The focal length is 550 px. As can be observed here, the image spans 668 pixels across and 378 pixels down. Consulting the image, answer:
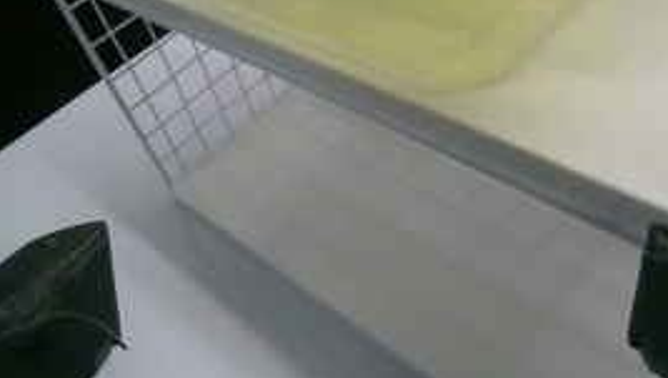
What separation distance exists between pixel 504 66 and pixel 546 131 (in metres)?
0.02

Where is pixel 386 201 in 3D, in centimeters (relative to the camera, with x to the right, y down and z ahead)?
(3.5, 0.9, 37.0)

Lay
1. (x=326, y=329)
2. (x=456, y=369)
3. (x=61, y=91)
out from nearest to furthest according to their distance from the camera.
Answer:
(x=456, y=369) → (x=326, y=329) → (x=61, y=91)

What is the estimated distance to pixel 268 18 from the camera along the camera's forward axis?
18.8cm

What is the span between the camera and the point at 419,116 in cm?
14.9

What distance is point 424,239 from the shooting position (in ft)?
1.13

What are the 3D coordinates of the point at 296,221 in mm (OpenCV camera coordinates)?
(-26, 22, 371)

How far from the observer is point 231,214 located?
38.6 centimetres

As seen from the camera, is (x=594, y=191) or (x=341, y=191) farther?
(x=341, y=191)

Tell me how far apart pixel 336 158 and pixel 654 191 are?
296mm

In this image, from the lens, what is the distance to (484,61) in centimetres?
14.6

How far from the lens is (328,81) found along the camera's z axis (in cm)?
16.8

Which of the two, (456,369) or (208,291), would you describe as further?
(208,291)

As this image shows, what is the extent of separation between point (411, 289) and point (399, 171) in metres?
0.10

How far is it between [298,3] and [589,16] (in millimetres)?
87

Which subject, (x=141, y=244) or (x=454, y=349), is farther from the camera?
(x=141, y=244)

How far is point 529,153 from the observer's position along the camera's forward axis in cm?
13.0

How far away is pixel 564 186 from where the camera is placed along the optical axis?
12.7 cm

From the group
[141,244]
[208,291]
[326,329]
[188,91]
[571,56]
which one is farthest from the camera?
[188,91]

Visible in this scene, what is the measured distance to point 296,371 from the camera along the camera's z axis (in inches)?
12.45

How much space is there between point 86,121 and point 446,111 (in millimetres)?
461

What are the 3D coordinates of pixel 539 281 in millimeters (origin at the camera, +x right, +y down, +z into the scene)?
(118, 53, 312)

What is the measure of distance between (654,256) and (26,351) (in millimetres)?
89
